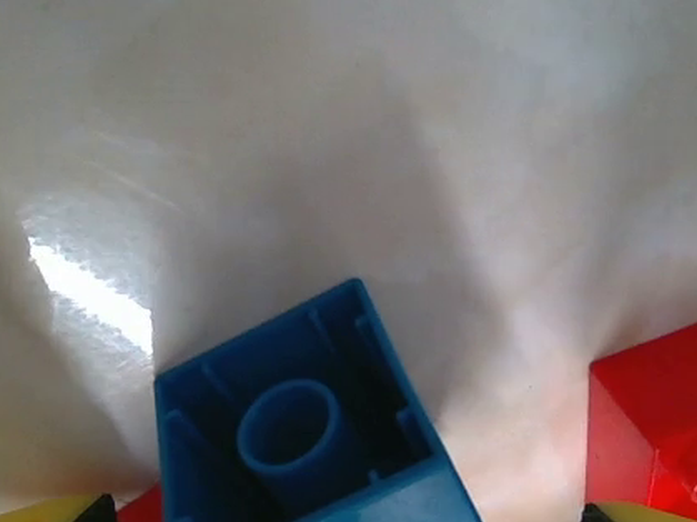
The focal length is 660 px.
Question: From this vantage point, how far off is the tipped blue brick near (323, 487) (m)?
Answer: 0.074 metres

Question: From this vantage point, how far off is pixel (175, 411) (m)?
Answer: 0.083 metres

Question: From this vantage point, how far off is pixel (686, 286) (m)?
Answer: 0.108 metres

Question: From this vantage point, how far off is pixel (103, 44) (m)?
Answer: 0.063 metres

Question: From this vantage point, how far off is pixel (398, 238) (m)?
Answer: 0.086 metres

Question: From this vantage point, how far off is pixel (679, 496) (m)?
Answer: 0.109 metres

